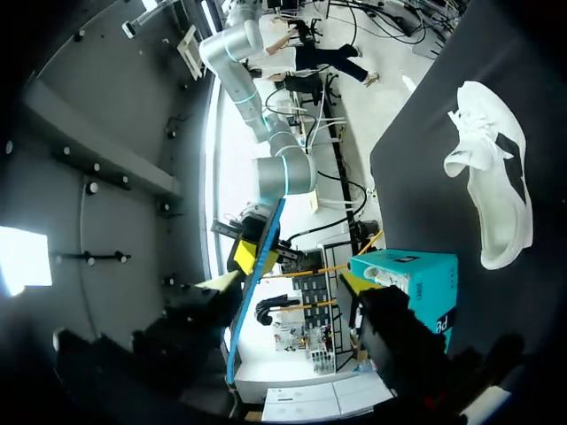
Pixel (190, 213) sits 3.084 m from the camera.
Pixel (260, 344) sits 2.933 m from the camera.
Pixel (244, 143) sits 3.459 m from the camera.
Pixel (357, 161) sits 2.656 m from the camera.
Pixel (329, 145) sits 3.544 m from the camera.
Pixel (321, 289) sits 2.602 m from the camera.
